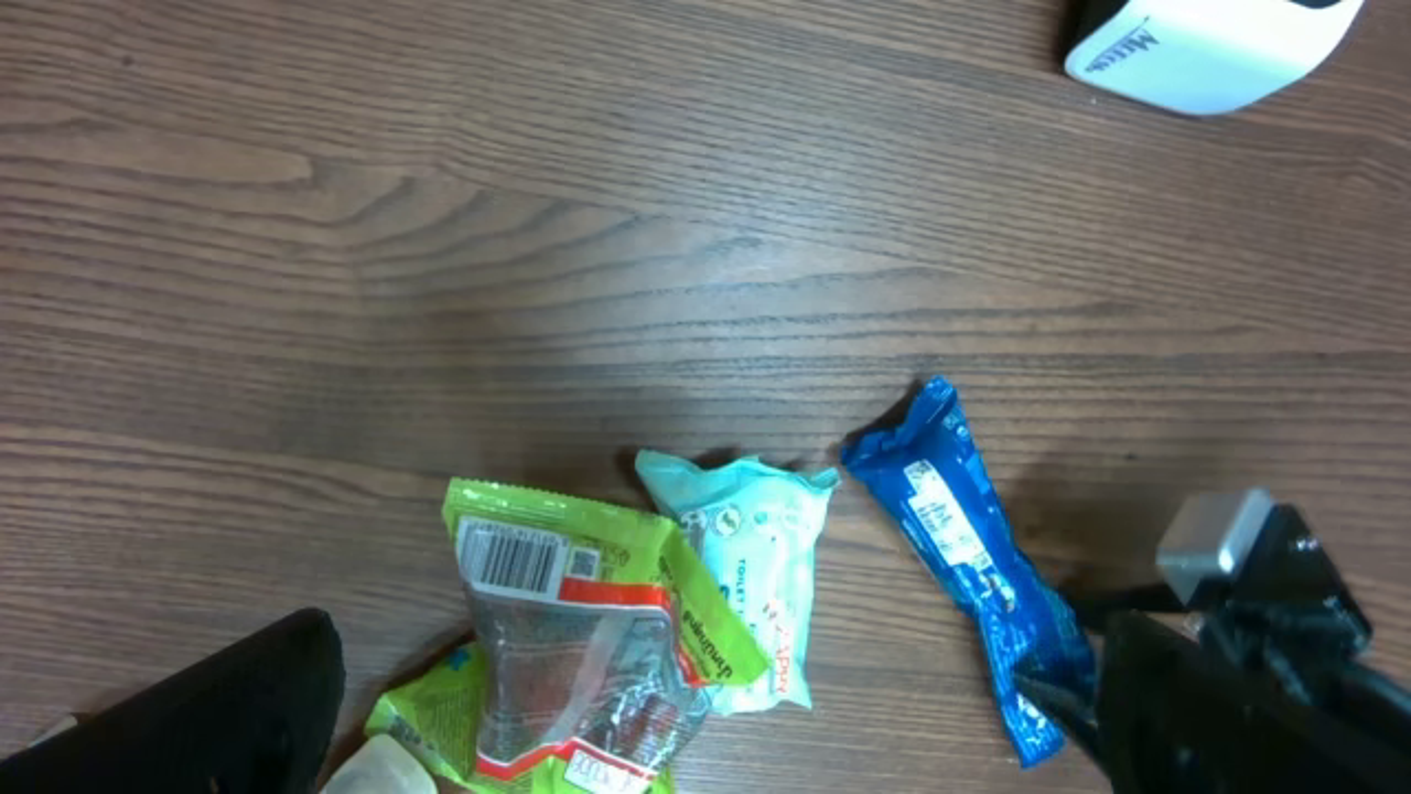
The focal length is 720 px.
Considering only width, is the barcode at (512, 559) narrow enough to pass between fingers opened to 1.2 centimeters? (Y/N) N
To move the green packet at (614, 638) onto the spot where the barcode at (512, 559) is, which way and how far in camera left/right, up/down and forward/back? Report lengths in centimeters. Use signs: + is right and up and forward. [-3, +3, -2]
